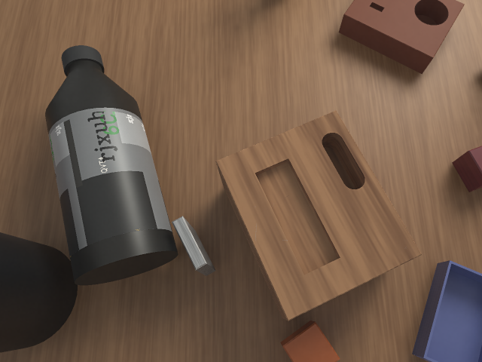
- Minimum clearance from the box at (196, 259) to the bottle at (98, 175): 0.4 cm
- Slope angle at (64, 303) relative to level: 90°
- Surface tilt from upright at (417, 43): 90°
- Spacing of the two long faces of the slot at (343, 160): 1.5 cm
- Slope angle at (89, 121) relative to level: 9°
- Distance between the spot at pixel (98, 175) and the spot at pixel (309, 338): 17.1 cm
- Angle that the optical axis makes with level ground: 71°
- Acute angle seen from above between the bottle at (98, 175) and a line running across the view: 72°
